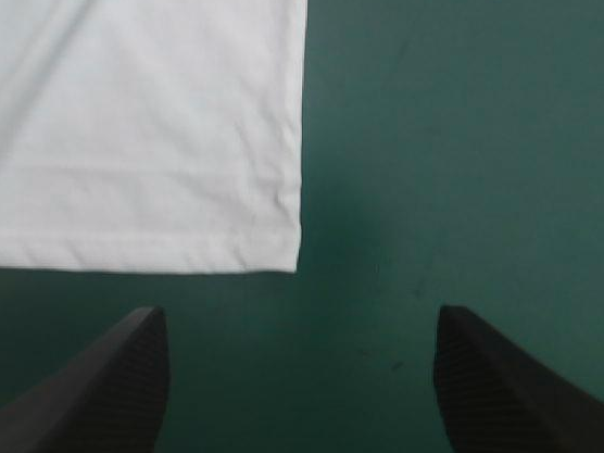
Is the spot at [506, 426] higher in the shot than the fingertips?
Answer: No.
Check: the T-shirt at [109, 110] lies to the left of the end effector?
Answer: yes
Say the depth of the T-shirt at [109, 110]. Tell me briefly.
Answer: About 28.4cm from the camera.
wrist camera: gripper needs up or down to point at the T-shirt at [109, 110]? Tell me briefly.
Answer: Go up to aim at the T-shirt at [109, 110].
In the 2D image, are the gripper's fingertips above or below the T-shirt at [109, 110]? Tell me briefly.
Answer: In the 2D image, the gripper's fingertips are below the T-shirt at [109, 110].
